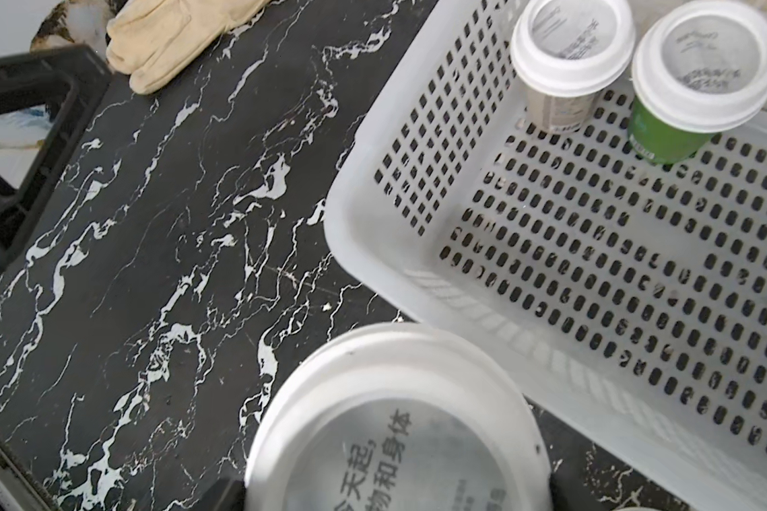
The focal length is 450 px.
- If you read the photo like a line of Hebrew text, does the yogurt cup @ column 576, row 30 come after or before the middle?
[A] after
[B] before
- B
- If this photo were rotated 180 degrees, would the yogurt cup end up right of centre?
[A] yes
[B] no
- B
